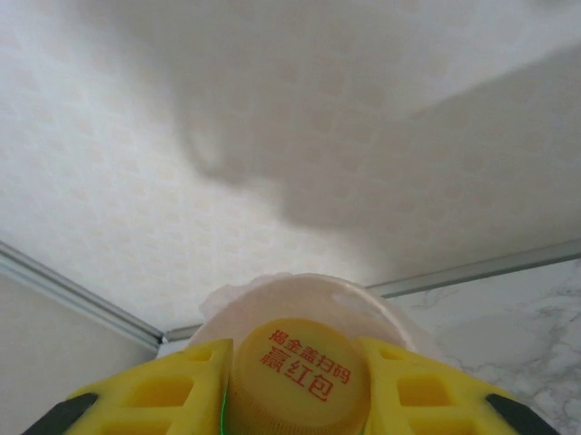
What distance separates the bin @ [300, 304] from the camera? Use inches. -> 13.7 in.
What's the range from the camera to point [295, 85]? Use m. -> 0.372 m.
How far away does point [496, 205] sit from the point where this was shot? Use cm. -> 47.1 cm.
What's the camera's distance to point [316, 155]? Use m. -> 0.437 m.
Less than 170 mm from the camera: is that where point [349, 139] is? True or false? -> False.
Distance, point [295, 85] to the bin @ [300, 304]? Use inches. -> 8.8 in.
